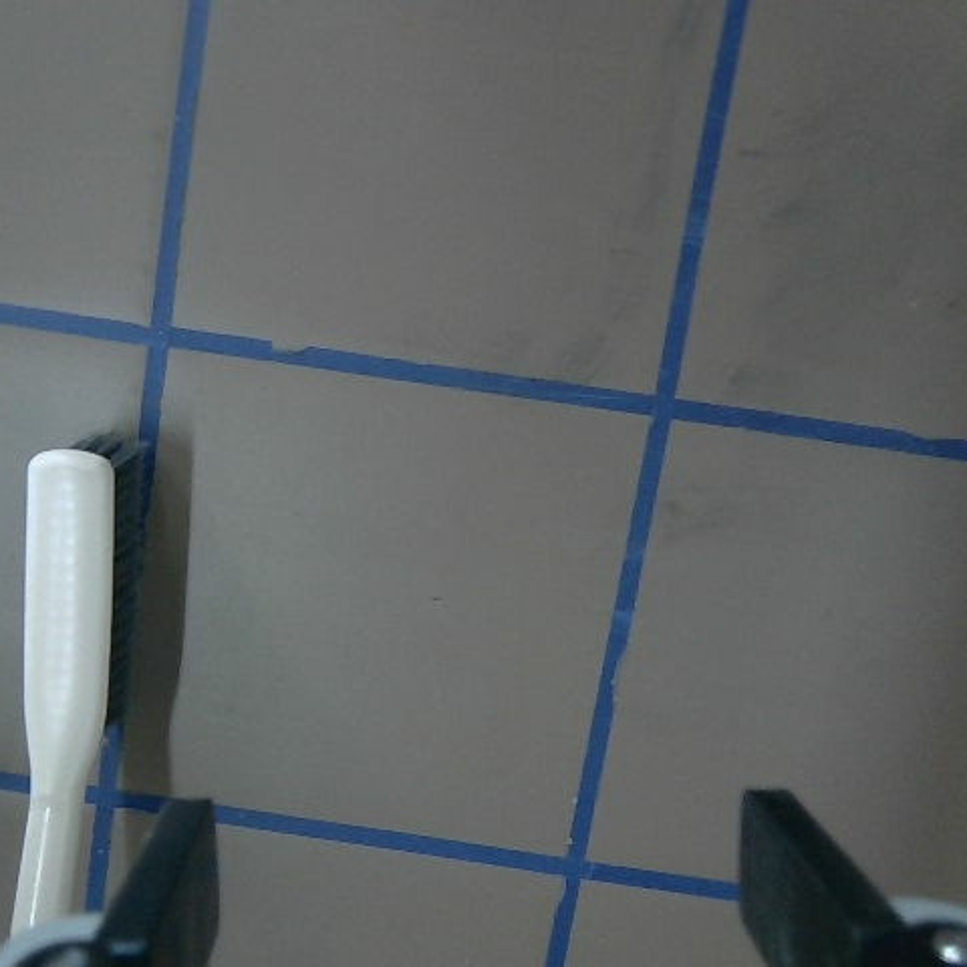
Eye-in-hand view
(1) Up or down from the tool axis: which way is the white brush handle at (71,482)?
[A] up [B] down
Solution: A
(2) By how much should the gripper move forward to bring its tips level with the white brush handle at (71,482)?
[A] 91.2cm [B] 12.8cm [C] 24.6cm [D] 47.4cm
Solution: C
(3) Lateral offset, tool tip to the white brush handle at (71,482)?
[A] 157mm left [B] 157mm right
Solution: A
